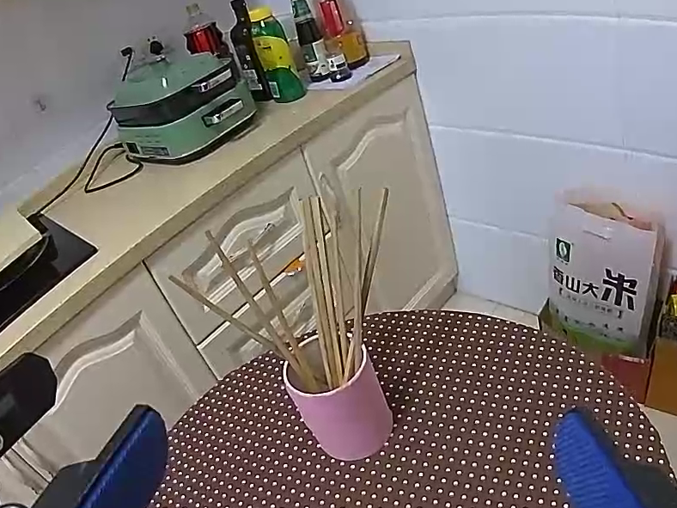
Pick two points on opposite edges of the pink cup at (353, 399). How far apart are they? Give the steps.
True size ≈ 7.3 cm
Edges: (304, 419), (381, 388)
Size in pixels = √((381 - 304)² + (419 - 388)²) = 83 px
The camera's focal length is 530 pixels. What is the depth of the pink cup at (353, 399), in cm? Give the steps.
Depth = focal length · true size / size in pixels = 530 · 7.3 / 83 = 46.6 cm
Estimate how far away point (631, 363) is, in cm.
106.0
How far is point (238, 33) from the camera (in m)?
1.106
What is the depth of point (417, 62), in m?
1.184
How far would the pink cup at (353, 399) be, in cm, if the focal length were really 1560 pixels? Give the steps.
Depth = focal length · true size / size in pixels = 1560 · 7.3 / 83 = 137.2 cm
